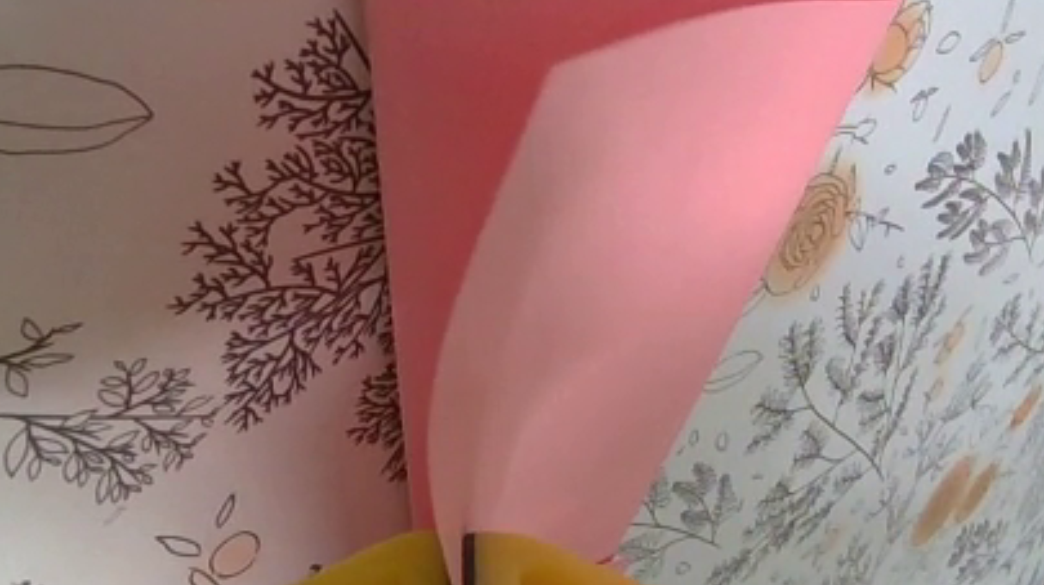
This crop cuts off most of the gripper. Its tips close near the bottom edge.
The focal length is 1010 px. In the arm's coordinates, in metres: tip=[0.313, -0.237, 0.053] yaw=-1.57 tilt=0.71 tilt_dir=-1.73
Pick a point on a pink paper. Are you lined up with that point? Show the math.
Pink paper: pixel (568, 57)
Going straight down, the gripper lands at: (249, 380)
Offset right in the picture: about 0.031 m
Offset up in the picture: about 0.038 m
Picture right, in the arm's axes = (cos(yaw), sin(yaw)) = (cos(-1.57), sin(-1.57)) = (0.001, -1.000)
Picture up, in the arm's axes = (-sin(yaw), cos(yaw)) = (1.000, 0.001)
Move = offset right * picture right + offset up * picture up = 0.031 * (0.001, -1.000) + 0.038 * (1.000, 0.001) = (0.038, -0.031) m
Target = tip + move = (0.313, -0.237) + (0.038, -0.031) = (0.351, -0.268) m
Distance to move = sqrt(0.038^2 + (-0.031)^2) = 0.049 m
Lined up (within 0.02 m)? 0.049 >= 0.02, so no
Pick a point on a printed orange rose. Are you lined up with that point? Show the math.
Printed orange rose: pixel (821, 225)
Going straight down, the gripper lands at: (249, 380)
Offset right in the picture: about 0.124 m
Offset up in the picture: about -0.029 m (as if seen from straight overhead; perspective puts the point's pixel above the landing spot)
Picture right, in the arm's axes = (cos(yaw), sin(yaw)) = (cos(-1.57), sin(-1.57)) = (0.001, -1.000)
Picture up, in the arm's axes = (-sin(yaw), cos(yaw)) = (1.000, 0.001)
Move = offset right * picture right + offset up * picture up = 0.124 * (0.001, -1.000) + (-0.029) * (1.000, 0.001) = (-0.029, -0.124) m
Target = tip + move = (0.313, -0.237) + (-0.029, -0.124) = (0.284, -0.361) m
Distance to move = sqrt((-0.029)^2 + (-0.124)^2) = 0.127 m
Lined up (within 0.02 m)? 0.127 >= 0.02, so no
